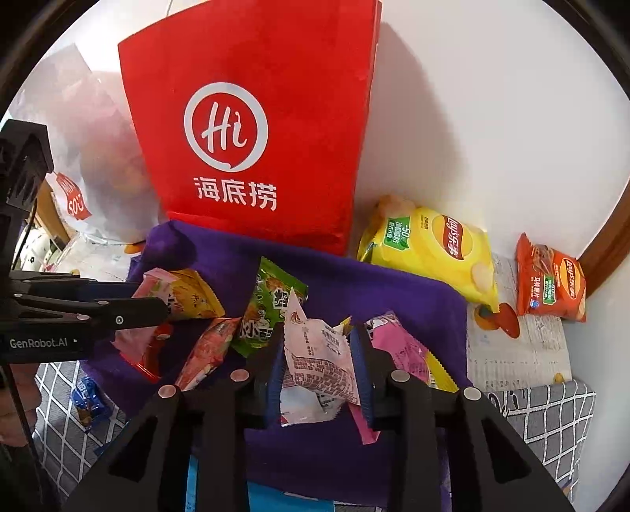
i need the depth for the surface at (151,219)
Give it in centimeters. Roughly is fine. 27 cm from the camera.
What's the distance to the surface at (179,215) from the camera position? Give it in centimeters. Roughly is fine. The depth is 25 cm.
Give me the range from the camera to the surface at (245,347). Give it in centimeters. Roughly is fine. The surface at (245,347) sits about 19 cm away.
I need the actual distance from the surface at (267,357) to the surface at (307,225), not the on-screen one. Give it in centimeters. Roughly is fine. About 15 cm apart.
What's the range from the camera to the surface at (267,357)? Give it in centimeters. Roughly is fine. The surface at (267,357) sits about 9 cm away.
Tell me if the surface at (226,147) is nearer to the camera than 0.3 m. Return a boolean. true
